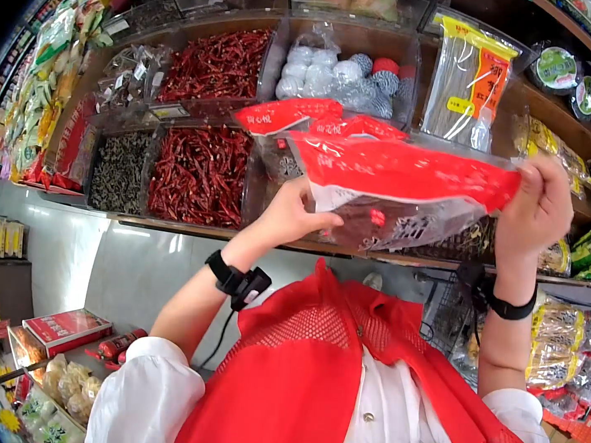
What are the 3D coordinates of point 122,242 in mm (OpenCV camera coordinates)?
(-1271, 114, 1552)

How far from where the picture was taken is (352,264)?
54.14 inches

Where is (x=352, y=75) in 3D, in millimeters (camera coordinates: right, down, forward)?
(114, -336, 505)

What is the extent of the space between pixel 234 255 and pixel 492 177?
0.29 meters

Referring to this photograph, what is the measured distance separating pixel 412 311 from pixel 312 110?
443 millimetres

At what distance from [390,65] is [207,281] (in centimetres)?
61.7

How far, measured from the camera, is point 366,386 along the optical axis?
20.0cm

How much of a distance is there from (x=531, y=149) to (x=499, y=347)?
2.118 feet

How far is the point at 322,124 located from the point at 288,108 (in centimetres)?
7.3

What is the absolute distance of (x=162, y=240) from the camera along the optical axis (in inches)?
57.59

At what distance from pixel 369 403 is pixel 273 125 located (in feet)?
1.57

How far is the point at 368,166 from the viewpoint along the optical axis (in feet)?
0.62

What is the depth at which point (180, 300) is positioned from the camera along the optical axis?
0.971ft

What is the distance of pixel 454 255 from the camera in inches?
25.98

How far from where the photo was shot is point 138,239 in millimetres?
1498

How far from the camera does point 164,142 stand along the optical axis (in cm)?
63.7

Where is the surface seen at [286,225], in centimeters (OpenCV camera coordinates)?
(-1.1, 0.5, 31.1)

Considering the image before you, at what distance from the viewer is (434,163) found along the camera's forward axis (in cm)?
16.2
